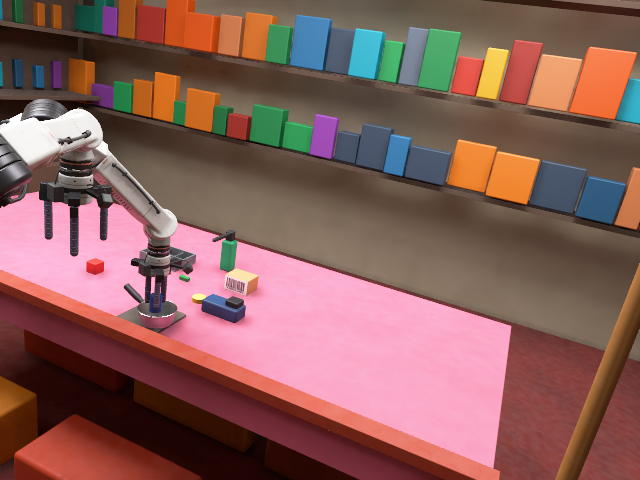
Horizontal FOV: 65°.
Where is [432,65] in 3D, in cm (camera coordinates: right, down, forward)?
(72.5, -112.4, 322.8)

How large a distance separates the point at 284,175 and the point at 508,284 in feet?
6.699

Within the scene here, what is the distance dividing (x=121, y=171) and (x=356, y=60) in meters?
2.492

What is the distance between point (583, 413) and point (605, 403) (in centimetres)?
4.0

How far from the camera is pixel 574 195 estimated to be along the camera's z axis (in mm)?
3139

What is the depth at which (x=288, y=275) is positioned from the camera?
2107 millimetres

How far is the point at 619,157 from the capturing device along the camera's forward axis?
11.005 feet

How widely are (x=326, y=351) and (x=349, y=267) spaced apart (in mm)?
2760

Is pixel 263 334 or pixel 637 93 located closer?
pixel 263 334

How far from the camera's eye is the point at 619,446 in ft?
8.654

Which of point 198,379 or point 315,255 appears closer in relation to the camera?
point 198,379

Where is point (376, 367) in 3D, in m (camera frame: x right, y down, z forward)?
(0.174, 0.393, 1.543)

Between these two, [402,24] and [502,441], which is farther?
[402,24]

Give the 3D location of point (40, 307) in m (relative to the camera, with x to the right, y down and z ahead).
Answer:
(-0.869, 0.210, 1.557)

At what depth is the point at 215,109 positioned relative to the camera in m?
3.926

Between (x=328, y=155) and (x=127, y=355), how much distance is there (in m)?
2.492

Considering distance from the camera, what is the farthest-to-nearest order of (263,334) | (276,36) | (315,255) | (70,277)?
(315,255) → (276,36) → (70,277) → (263,334)

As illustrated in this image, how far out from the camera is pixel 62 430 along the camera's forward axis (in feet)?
5.966

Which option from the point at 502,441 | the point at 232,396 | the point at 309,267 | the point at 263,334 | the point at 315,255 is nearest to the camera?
the point at 232,396

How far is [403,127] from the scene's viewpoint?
386.6 cm

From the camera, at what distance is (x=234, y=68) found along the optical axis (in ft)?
14.130

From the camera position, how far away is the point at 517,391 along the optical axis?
117.47 inches

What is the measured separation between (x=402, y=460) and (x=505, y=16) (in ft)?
10.554
